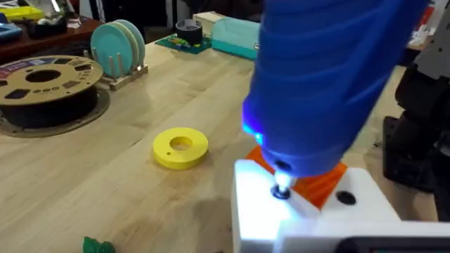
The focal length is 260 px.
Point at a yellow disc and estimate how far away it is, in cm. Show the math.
Position in the image: (180, 143)
Endpoints: (153, 148), (207, 148)
Apparent size = 207 - 153 = 54 px
Physical size ≈ 8.3 cm
Depth = focal length × physical size / apparent size = 260 × 8.3 / 54 = 40.0 cm
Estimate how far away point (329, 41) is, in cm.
8.2
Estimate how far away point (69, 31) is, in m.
1.199
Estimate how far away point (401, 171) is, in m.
0.405
